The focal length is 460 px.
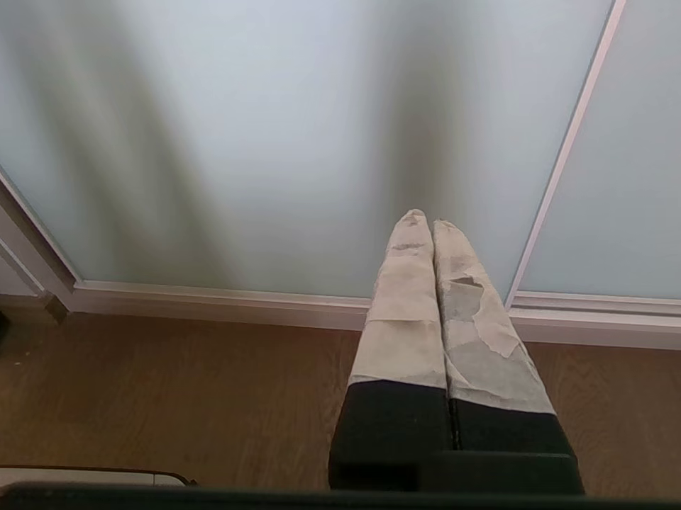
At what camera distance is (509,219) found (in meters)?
0.630

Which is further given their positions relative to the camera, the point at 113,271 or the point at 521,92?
the point at 113,271

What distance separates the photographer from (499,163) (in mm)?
564

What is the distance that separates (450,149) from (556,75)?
144 millimetres

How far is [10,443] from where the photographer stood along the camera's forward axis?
0.759 meters

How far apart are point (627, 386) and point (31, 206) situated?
1.031 m

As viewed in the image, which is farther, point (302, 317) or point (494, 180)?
point (302, 317)

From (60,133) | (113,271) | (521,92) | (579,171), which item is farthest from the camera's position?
(113,271)

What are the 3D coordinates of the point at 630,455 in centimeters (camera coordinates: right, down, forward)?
(47.3, 32.9, 69.7)

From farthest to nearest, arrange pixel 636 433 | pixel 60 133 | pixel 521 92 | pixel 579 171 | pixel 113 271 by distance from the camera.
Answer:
pixel 113 271 > pixel 636 433 > pixel 60 133 > pixel 579 171 > pixel 521 92

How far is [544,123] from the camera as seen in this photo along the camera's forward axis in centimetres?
51.5

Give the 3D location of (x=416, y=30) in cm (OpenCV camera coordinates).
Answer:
(7.7, -23.0, 46.2)

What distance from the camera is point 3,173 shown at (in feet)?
2.273

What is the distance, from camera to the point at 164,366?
833 millimetres

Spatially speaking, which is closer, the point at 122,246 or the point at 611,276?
the point at 611,276

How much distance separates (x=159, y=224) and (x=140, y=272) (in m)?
0.146

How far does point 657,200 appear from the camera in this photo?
57.3cm

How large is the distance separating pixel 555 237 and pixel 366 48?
0.382 metres

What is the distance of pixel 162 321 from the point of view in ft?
2.942

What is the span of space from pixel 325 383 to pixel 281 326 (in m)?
0.147

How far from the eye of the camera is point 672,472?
2.218ft

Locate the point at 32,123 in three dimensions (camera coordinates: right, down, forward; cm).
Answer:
(-39.2, -16.8, 62.1)

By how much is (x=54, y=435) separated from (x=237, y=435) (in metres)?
0.287
